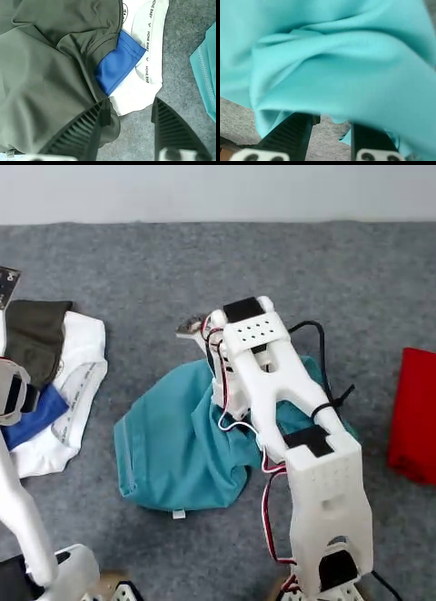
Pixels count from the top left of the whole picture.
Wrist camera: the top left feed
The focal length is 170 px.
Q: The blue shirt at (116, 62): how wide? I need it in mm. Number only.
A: 41
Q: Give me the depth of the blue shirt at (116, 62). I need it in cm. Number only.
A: 24
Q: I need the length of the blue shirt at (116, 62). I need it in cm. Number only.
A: 8
